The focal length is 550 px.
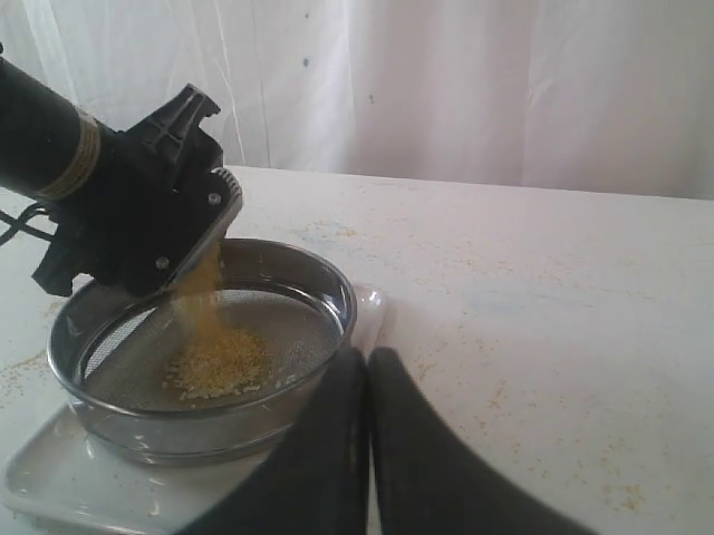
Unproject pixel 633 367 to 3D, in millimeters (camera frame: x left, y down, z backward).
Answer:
(-202, 89, -404)

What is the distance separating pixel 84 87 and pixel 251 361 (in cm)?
75.0

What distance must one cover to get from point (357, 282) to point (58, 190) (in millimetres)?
286

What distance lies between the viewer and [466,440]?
348mm

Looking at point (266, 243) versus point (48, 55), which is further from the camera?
point (48, 55)

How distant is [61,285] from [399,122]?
1.830ft

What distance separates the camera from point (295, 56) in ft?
2.616

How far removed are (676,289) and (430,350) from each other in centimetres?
24.1

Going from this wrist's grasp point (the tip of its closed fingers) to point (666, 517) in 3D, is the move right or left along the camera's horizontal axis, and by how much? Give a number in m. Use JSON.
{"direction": "right", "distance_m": 0.165}

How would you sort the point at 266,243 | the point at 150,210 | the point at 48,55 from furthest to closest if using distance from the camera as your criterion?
the point at 48,55 > the point at 266,243 > the point at 150,210

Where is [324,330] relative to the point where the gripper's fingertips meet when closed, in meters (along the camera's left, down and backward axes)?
(0.027, 0.035, -0.324)

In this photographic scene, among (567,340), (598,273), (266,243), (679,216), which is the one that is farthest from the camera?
(679,216)

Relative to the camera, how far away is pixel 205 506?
31.0cm

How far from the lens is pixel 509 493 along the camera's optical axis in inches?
2.57

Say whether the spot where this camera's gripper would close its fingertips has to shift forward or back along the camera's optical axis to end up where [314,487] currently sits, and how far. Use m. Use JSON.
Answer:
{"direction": "back", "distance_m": 0.051}

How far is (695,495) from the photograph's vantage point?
308 mm

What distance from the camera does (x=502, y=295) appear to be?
492 mm

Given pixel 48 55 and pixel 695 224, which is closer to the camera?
pixel 695 224

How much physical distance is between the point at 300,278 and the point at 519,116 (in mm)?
426

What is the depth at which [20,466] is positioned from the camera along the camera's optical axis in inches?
13.11

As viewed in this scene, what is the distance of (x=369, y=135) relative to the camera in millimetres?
812

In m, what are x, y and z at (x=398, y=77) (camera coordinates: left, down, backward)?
(-0.059, -0.232, -0.760)

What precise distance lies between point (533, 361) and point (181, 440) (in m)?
0.253

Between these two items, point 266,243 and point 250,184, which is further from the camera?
point 250,184

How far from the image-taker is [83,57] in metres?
0.920

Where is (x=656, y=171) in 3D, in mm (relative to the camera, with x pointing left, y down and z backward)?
(-388, -96, -718)

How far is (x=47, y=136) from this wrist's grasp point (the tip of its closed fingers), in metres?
0.226
